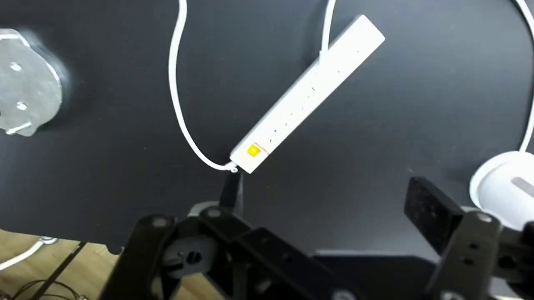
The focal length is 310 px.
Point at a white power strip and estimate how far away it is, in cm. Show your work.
Pixel: (358, 41)
Edge pixels: (235, 163), (374, 25)
Apparent size = √((374 − 235)² + (163 − 25)²) = 196 px
Real size ≈ 32.6 cm
Depth = focal length × real size ÷ apparent size = 310 × 32.6 ÷ 196 = 51.6 cm
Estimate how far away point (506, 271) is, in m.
0.115
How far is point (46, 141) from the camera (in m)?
0.587
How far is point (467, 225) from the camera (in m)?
0.108
